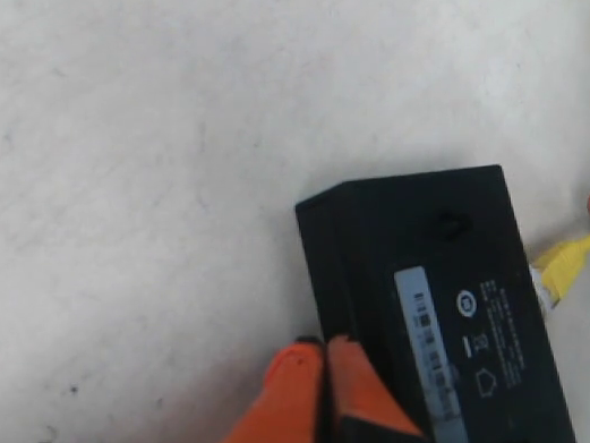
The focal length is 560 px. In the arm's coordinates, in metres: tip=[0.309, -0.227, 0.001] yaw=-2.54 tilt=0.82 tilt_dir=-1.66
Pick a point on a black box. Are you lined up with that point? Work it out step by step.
Black box: at (420, 271)
Going straight down, the gripper lands at: (330, 377)
Error right in the picture ≈ 0.010 m
Error up in the picture ≈ 0.021 m
Picture right, in the arm's axes = (cos(yaw), sin(yaw)) = (cos(-2.54), sin(-2.54)) = (-0.824, -0.566)
Picture up, in the arm's axes = (-sin(yaw), cos(yaw)) = (0.566, -0.824)
Move = error right × picture right + error up × picture up = 0.010 × (-0.824, -0.566) + 0.021 × (0.566, -0.824) = (0.004, -0.023) m
New position = tip + move = (0.309, -0.227) + (0.004, -0.023) = (0.313, -0.250) m
Length of the move = √(0.004² + (-0.023)²) = 0.023 m
Lined up (within 0.02 m)? 0.023 ≥ 0.02, so no
